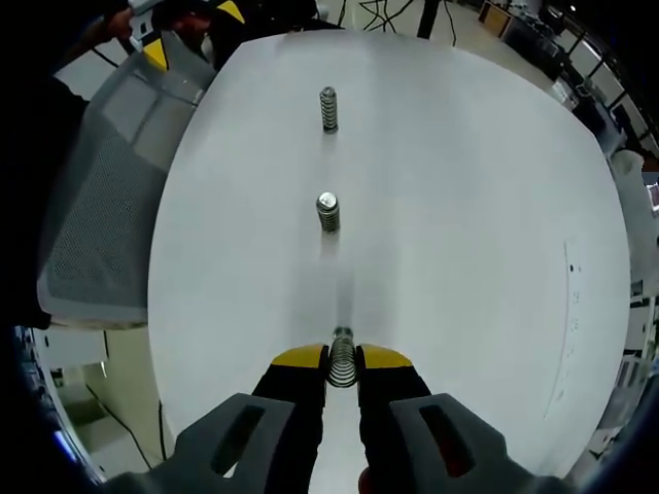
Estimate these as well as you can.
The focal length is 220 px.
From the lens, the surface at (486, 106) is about 9.1in away.
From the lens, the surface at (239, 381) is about 6.8in away.
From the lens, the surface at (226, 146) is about 8.6in away.
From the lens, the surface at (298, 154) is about 8.3in away.
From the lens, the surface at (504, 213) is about 7.8in away.
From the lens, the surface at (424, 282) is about 7.4in away.
